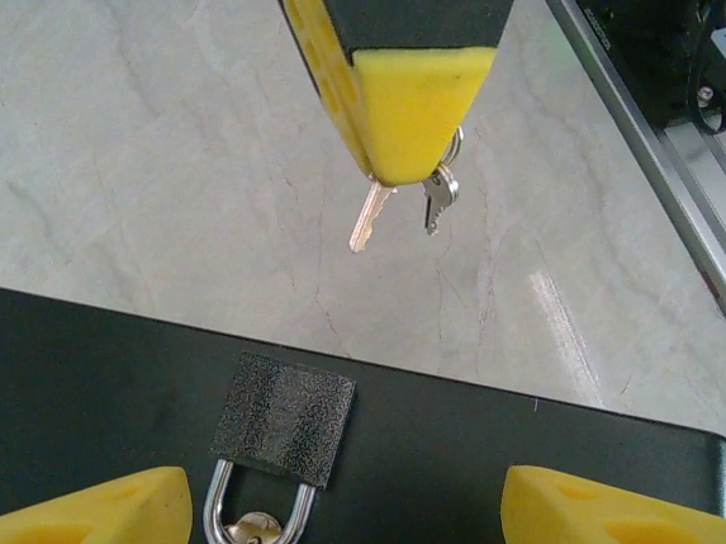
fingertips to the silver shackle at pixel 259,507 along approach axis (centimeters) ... 2.4
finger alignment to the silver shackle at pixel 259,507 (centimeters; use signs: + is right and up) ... (-2.2, -3.1)
